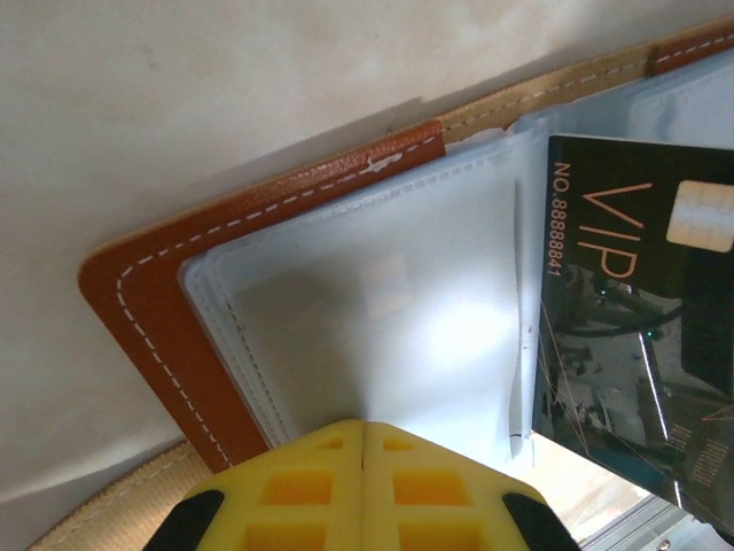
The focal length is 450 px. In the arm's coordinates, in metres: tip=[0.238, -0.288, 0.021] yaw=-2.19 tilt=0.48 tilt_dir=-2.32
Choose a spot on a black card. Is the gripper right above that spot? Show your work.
Black card: at (635, 323)
Spot straight below the gripper: (346, 417)
Gap right in the image ≈ 0.045 m
Gap up in the image ≈ 0.028 m
Image right, in the arm's axes = (cos(yaw), sin(yaw)) = (cos(-2.19), sin(-2.19)) = (-0.580, -0.814)
Image up, in the arm's axes = (-sin(yaw), cos(yaw)) = (0.814, -0.580)
Move = gap right * image right + gap up * image up = 0.045 * (-0.580, -0.814) + 0.028 * (0.814, -0.580) = (-0.003, -0.053) m
Goal = tip + move = (0.238, -0.288) + (-0.003, -0.053) = (0.235, -0.341) m
Length of the move = sqrt((-0.003)^2 + (-0.053)^2) = 0.053 m
Lined up (within 0.02 m)? 0.053 >= 0.02, so no
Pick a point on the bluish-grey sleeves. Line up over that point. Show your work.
Bluish-grey sleeves: at (380, 299)
Spot straight below the gripper: (346, 417)
Gap right in the image ≈ 0.002 m
Gap up in the image ≈ 0.036 m
Image right, in the arm's axes = (cos(yaw), sin(yaw)) = (cos(-2.19), sin(-2.19)) = (-0.580, -0.814)
Image up, in the arm's axes = (-sin(yaw), cos(yaw)) = (0.814, -0.580)
Move = gap right * image right + gap up * image up = 0.002 * (-0.580, -0.814) + 0.036 * (0.814, -0.580) = (0.028, -0.023) m
Goal = tip + move = (0.238, -0.288) + (0.028, -0.023) = (0.266, -0.311) m
Length of the move = sqrt(0.028^2 + (-0.023)^2) = 0.036 m
Lined up before the move (within 0.02 m)? 0.036 >= 0.02, so no
